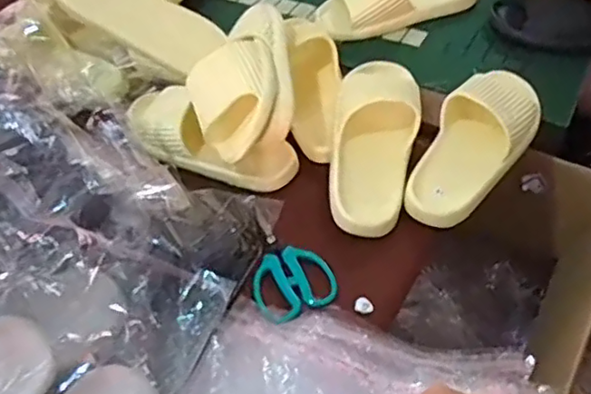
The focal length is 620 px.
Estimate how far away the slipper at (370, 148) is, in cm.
73.9
